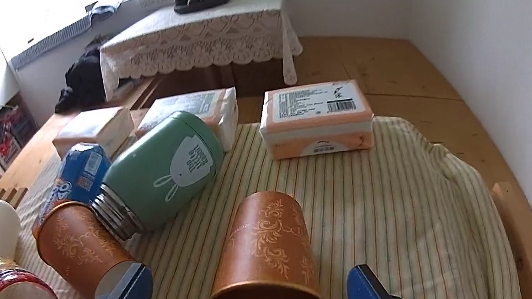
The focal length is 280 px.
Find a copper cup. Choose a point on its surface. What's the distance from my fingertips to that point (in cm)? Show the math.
Where the fingertips would meet: at (251, 267), depth: about 12.9 cm
Copper cup: at (268, 262), depth: about 15.3 cm
Ahead = object depth - fingertip depth = 15.3 - 12.9 = 2.4 cm
Right of the fingertips: about 1.0 cm
Down from the fingertips: about 0.4 cm
Distance = sqrt(ahead^2 + right^2 + down^2) = sqrt(2.4^2 + 1.0^2 + 0.4^2) = 2.6 cm
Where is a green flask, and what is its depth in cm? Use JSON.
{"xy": [165, 174], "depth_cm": 22.9}
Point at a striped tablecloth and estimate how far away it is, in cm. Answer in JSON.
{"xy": [406, 220], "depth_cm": 22.0}
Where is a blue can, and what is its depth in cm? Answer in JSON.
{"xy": [80, 170], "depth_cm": 25.9}
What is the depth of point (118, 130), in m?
0.369
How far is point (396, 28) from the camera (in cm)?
127.4
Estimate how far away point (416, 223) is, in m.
0.216
